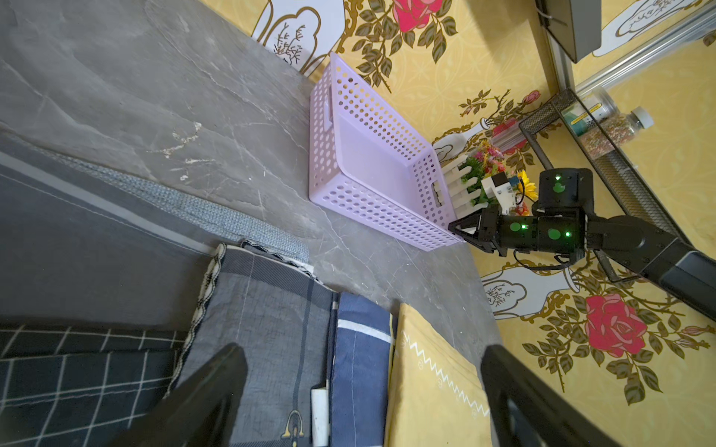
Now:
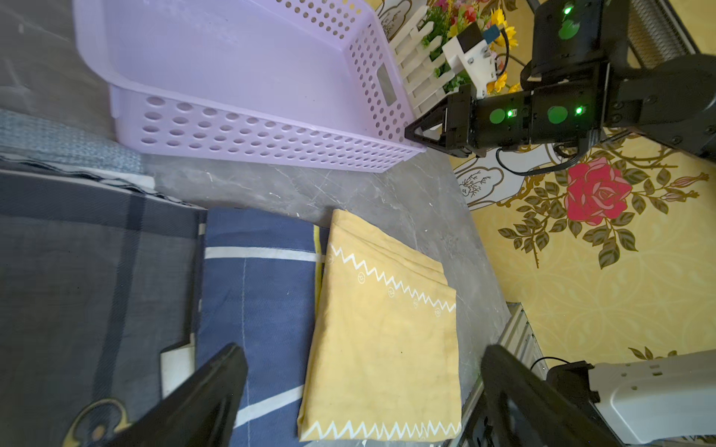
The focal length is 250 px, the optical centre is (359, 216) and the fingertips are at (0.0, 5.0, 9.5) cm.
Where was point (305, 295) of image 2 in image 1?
[383, 370]
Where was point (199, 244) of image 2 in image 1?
[333, 316]
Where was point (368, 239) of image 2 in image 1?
[424, 332]
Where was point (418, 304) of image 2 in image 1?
[459, 400]
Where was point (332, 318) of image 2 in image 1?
[405, 393]
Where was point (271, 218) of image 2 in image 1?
[369, 305]
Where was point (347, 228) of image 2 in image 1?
[412, 320]
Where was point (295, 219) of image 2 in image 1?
[381, 307]
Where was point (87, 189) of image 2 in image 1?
[294, 272]
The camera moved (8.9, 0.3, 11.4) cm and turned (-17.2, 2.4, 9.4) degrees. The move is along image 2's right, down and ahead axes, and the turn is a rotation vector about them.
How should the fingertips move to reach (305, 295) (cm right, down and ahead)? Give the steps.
Match in image 1: (383, 370)
Lens distortion: small
With the camera's turn undone = (383, 370) rotated by (17.2, -2.4, -9.4) degrees = (386, 276)
Parallax in x = 386 - 305 = 81 px
Pixels from centre = 386 - 359 = 27 px
Depth = (focal length * move right - pixels from centre * move ahead) / parallax = (250 * 8.9 - 27 * 11.4) / 81 = (2225 - 307.8) / 81 = 1917.2 / 81 = 23.7 cm
Right of the camera ~ -5.2 cm
Down from the camera ~ 7.0 cm
From the fingertips = (right, down, depth) - fingertips = (-5.2, 7.0, 23.7) - (0.0, 5.0, 9.5) = (-5.2, 2.0, 14.2) cm
Between the fingers? no
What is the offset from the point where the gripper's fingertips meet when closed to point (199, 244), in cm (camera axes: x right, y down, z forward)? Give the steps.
Match in image 1: (333, 316)
Lens distortion: small
With the camera's turn undone = (333, 316) rotated by (17.2, -2.4, -9.4) degrees = (334, 240)
Parallax in x = 334 - 199 = 135 px
Pixels from centre = 334 - 359 = -25 px
Depth = (focal length * move right - pixels from centre * move ahead) / parallax = (250 * 8.9 - (-25) * 11.4) / 135 = (2225 - (-285)) / 135 = 2510 / 135 = 18.6 cm
Right of the camera ~ -12.0 cm
Down from the camera ~ 1.9 cm
From the fingertips = (right, down, depth) - fingertips = (-12.0, 1.9, 18.6) - (0.0, 5.0, 9.5) = (-12.0, -3.1, 9.1) cm
Between the fingers? no
